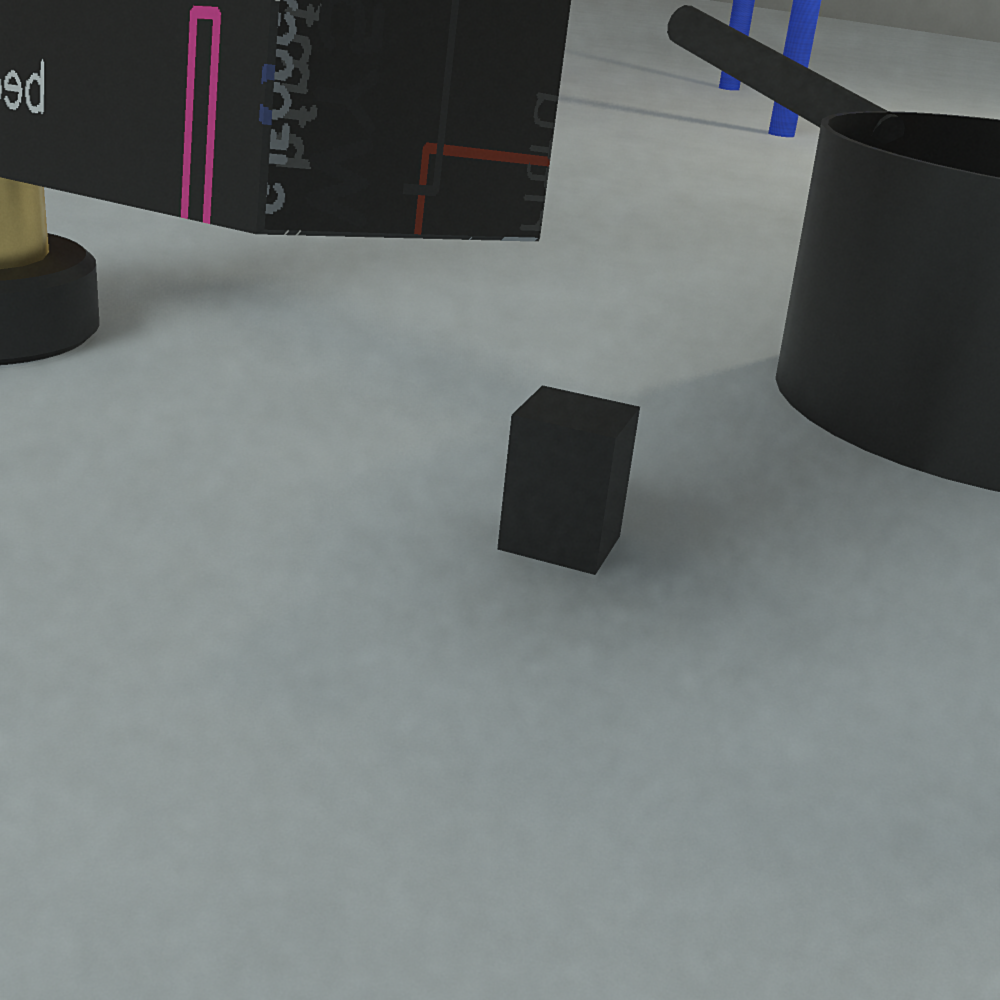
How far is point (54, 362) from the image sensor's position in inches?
19.28

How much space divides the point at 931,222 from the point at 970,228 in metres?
0.015

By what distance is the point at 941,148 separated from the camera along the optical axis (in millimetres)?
586

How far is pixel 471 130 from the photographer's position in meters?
0.195

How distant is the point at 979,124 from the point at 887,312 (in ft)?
0.601

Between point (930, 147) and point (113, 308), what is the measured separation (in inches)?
15.83

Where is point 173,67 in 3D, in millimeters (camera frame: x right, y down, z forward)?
(-48, -63, 174)

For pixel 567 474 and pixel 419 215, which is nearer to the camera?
pixel 419 215

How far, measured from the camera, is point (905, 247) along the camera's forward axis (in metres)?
0.450

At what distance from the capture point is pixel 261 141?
164mm

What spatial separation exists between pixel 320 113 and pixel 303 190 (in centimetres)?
1.1

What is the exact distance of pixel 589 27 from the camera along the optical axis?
2.342m

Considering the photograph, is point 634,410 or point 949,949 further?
point 634,410

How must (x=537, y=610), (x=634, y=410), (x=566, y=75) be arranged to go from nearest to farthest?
(x=537, y=610) < (x=634, y=410) < (x=566, y=75)

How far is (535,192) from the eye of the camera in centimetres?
21.3

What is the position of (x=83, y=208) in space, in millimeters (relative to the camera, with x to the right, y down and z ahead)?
(-251, -176, 718)

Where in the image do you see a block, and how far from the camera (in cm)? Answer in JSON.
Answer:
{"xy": [567, 478], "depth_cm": 36.2}

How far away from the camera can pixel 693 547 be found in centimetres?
39.5
